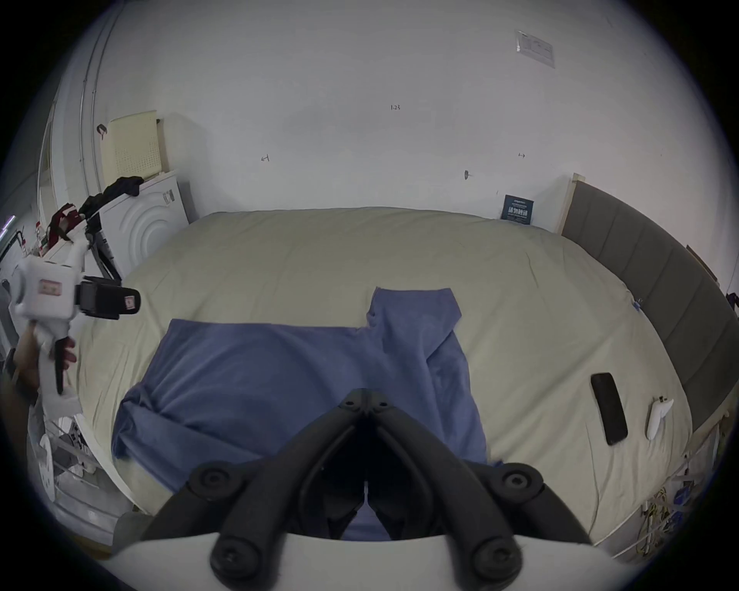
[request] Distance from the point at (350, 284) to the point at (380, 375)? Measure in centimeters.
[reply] 22.7
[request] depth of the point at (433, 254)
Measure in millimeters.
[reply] 568
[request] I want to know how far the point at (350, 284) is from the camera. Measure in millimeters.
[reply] 463
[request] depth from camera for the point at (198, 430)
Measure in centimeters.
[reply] 20.2
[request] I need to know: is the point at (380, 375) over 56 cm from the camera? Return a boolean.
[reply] False
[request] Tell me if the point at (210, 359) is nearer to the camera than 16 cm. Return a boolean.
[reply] False
